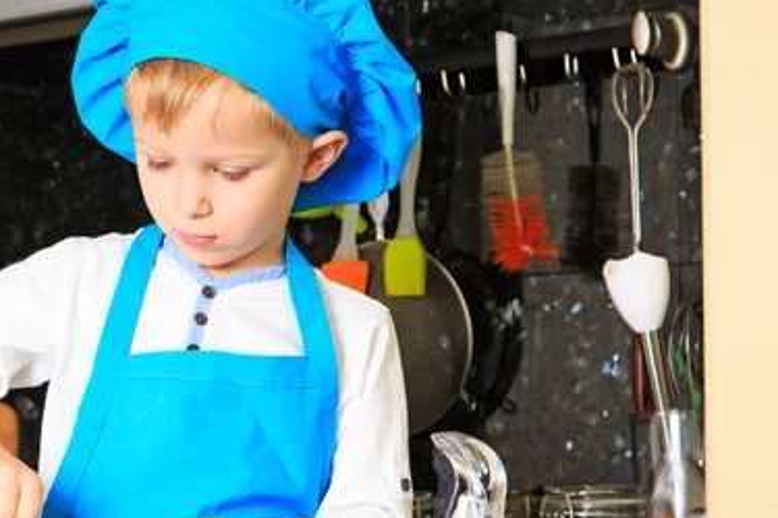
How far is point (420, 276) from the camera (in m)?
3.469
